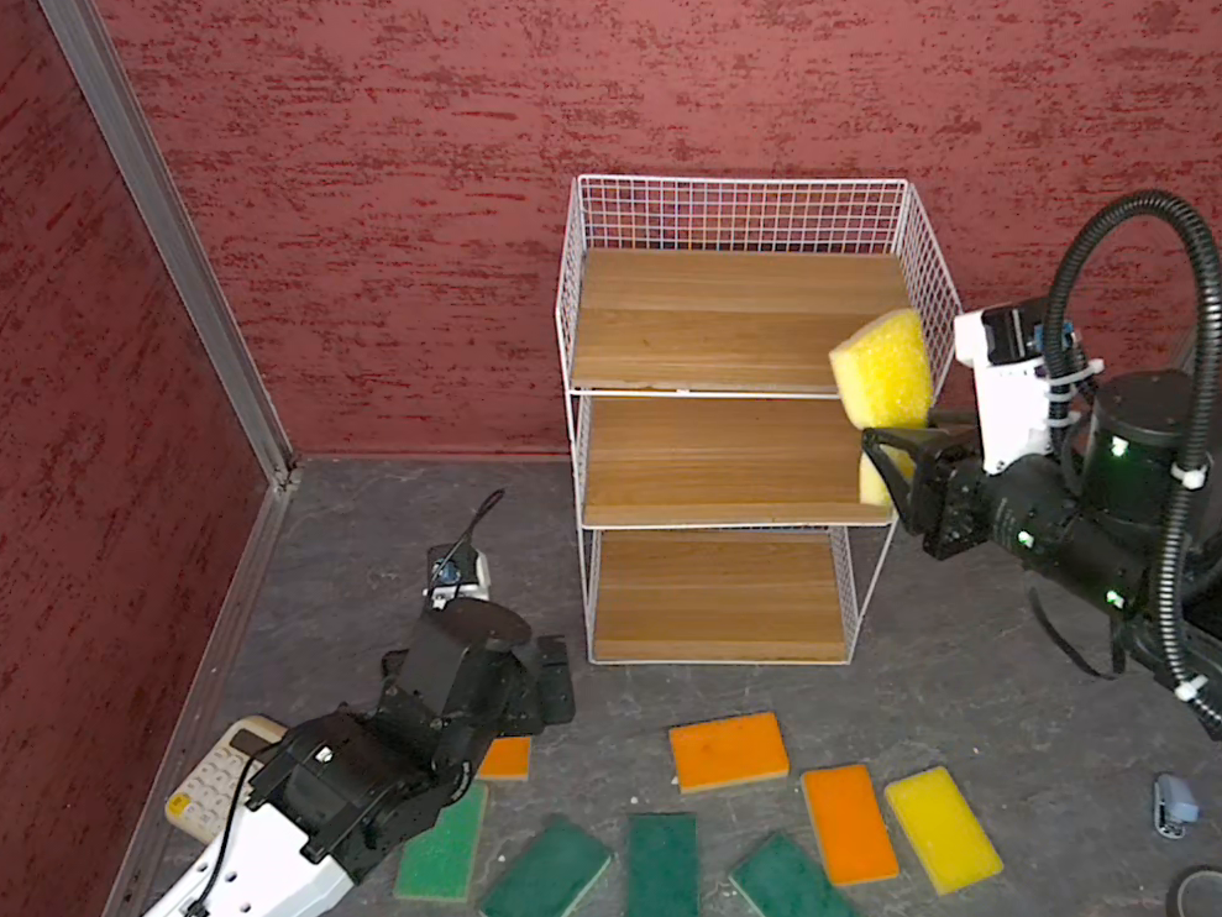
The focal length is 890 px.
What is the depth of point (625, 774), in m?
0.953
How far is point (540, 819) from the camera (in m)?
0.918
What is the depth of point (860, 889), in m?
0.869
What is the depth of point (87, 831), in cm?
88.0
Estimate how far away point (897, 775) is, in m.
0.948
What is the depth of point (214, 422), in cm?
112.6
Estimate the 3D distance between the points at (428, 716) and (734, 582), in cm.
60.5
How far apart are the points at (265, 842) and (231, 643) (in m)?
0.702
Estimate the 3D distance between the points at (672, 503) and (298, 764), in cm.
45.4
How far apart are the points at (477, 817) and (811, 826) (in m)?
0.339
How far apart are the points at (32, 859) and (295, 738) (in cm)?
49.9
